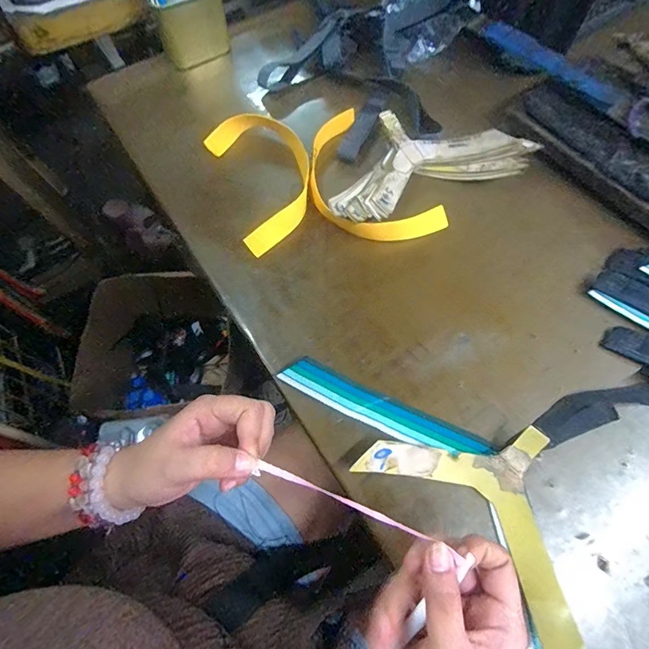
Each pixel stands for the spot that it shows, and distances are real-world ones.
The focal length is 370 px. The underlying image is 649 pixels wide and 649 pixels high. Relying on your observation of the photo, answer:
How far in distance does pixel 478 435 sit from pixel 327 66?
1.689 ft

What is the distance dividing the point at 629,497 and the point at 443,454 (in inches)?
5.97

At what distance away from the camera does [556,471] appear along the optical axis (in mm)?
318

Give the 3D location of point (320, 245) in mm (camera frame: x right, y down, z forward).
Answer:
(-4, -90, 425)

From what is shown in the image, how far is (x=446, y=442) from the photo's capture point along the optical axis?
325mm

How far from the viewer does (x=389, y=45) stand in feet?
1.747

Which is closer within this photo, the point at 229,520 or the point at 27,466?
the point at 27,466

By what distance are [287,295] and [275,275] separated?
0.030 metres

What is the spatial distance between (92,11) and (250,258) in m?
0.496

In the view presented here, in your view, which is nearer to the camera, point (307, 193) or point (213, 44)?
point (307, 193)

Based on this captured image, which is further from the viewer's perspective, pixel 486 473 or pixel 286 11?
pixel 286 11

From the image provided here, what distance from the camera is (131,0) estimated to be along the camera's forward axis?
576mm

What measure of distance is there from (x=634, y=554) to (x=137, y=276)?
1.086m

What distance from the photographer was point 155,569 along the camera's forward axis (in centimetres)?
32.0

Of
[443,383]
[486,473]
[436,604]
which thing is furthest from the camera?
[443,383]

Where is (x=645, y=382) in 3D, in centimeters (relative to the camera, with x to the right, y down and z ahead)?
(29.5, 5.3, 34.3)

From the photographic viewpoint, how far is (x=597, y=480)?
31.2 centimetres

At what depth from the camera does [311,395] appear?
1.143ft

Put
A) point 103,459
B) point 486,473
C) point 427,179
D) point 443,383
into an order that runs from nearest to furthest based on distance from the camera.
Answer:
point 103,459 → point 486,473 → point 443,383 → point 427,179

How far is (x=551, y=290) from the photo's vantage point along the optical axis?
1.284ft

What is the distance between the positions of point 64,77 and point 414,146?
647 mm

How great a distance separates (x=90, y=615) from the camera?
7.39 inches

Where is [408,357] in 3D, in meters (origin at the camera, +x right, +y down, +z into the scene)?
(0.082, 0.032, 0.365)
